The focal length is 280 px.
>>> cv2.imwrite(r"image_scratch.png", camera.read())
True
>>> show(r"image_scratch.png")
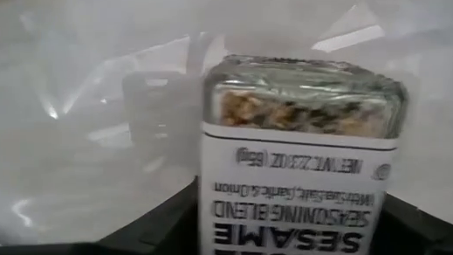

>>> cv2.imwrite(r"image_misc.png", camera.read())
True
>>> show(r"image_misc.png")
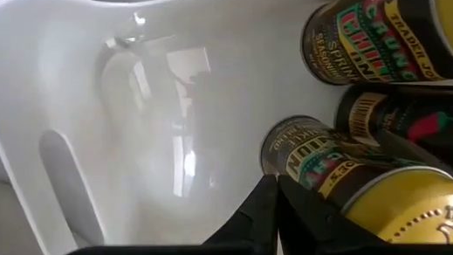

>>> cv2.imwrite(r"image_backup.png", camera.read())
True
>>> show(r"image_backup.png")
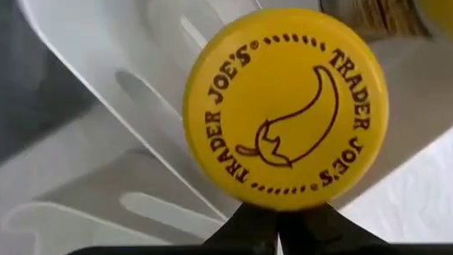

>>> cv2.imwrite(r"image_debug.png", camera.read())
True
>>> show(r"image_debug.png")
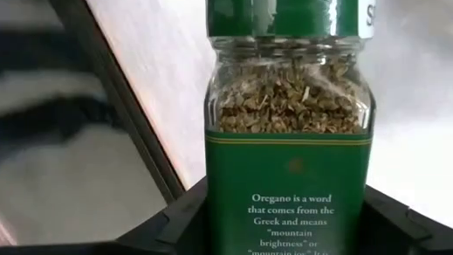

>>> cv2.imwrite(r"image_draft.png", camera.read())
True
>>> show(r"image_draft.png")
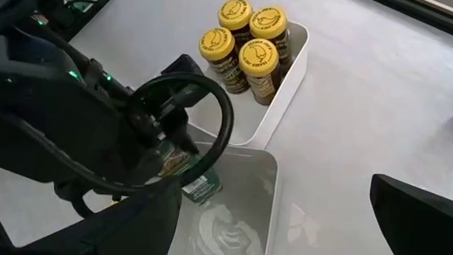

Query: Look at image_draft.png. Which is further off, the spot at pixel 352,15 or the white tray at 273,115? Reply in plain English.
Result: Comparing the white tray at 273,115 and the spot at pixel 352,15, the more distant object is the spot at pixel 352,15.
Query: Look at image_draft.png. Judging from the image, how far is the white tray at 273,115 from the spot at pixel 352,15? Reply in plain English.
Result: The Euclidean distance from the white tray at 273,115 to the spot at pixel 352,15 measures 9.4 inches.
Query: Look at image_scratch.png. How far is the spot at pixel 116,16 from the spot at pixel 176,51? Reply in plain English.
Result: As the crow flies, the spot at pixel 116,16 to the spot at pixel 176,51 is 0.8 inches.
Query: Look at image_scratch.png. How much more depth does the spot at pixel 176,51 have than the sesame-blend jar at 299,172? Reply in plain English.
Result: The depth of the spot at pixel 176,51 minus the depth of the sesame-blend jar at 299,172 comes out to 1.2 inches.
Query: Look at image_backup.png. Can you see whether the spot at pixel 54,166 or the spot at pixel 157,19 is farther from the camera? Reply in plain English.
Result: Of the spot at pixel 54,166 and the spot at pixel 157,19, the one with the larger depth is the spot at pixel 54,166.
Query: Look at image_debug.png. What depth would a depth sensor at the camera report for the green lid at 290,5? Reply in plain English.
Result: Seen from the camera, the green lid at 290,5 lies at a depth of 2.5 inches.
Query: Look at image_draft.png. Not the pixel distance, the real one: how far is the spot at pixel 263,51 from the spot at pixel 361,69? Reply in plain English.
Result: Between the spot at pixel 263,51 and the spot at pixel 361,69, the distance is 7.0 inches.
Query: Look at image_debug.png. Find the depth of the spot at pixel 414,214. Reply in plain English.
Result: The spot at pixel 414,214 sits 2.7 inches from the camera.
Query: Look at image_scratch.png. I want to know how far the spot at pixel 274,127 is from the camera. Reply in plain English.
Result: The image puts the spot at pixel 274,127 at a depth of 2.5 inches.
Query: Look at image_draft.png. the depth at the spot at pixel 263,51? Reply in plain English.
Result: The spot at pixel 263,51 is at a depth of 14.1 inches.
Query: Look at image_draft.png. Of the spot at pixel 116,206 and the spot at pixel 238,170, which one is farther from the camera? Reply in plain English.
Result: Between the spot at pixel 238,170 and the spot at pixel 116,206, the one lying at greater depth is the spot at pixel 238,170.
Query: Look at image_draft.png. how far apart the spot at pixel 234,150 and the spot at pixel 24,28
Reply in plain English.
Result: From the spot at pixel 234,150 to the spot at pixel 24,28 it is 9.9 inches.
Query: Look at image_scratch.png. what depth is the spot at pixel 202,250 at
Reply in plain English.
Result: The spot at pixel 202,250 has a depth from the camera of 2.9 inches.
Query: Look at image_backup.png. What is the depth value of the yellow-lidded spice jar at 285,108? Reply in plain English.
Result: The range from the camera to the yellow-lidded spice jar at 285,108 is 2.6 inches.
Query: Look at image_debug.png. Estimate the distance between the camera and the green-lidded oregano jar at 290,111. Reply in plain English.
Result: Measured from the camera, the green-lidded oregano jar at 290,111 is 2.7 inches away.
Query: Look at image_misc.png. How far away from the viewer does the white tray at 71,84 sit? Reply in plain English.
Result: The image puts the white tray at 71,84 at a depth of 5.1 inches.
